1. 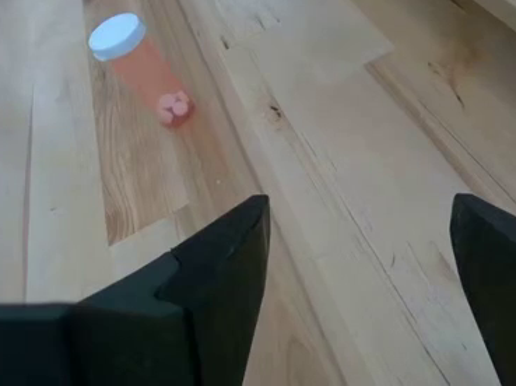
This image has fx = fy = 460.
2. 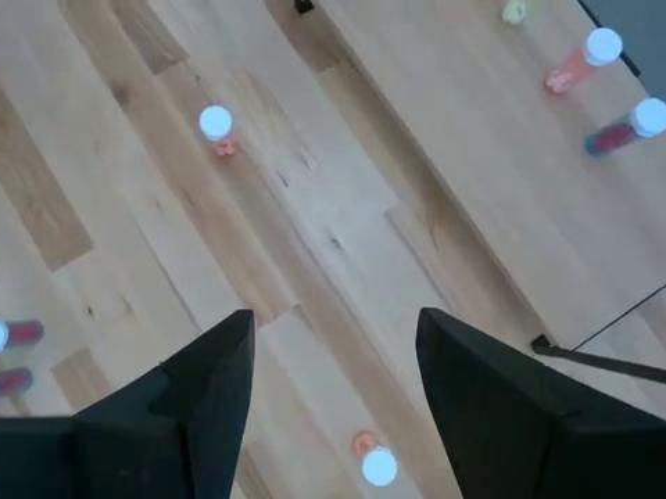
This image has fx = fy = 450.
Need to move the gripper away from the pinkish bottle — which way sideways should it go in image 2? left
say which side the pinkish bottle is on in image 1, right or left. left
